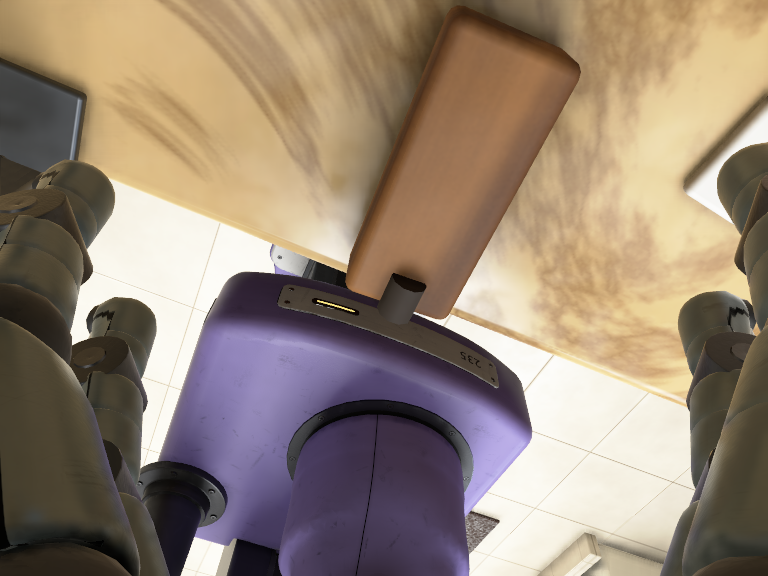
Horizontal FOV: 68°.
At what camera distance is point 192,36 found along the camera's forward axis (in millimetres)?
223

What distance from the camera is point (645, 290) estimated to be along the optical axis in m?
0.278

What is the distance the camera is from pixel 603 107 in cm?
23.1

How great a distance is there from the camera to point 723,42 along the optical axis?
0.216 metres

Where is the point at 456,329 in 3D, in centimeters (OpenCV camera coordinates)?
(18.5, 10.6, 145.9)

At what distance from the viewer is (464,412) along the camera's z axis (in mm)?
462

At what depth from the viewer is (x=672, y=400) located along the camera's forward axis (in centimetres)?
32.0

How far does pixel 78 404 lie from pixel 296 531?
37.1 centimetres

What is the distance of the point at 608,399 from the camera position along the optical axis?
156.7cm

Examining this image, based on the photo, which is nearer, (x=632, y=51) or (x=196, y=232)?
(x=632, y=51)

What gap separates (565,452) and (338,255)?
160.4 centimetres

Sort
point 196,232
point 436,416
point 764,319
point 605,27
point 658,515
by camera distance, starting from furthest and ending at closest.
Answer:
point 658,515, point 196,232, point 436,416, point 605,27, point 764,319

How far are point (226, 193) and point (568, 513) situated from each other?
188.9 cm

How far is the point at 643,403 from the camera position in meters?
1.569

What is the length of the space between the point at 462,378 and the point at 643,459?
1487mm

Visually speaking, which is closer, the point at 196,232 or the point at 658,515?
the point at 196,232

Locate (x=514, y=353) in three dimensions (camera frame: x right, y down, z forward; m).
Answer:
(0.342, 0.171, 1.493)

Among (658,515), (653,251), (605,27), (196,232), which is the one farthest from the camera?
(658,515)

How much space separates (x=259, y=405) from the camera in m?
0.468

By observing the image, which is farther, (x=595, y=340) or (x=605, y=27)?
(x=595, y=340)

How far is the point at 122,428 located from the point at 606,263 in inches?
8.93

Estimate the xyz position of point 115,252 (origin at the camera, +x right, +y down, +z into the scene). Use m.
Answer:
(-0.649, -0.086, 1.378)

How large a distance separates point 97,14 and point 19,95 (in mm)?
48
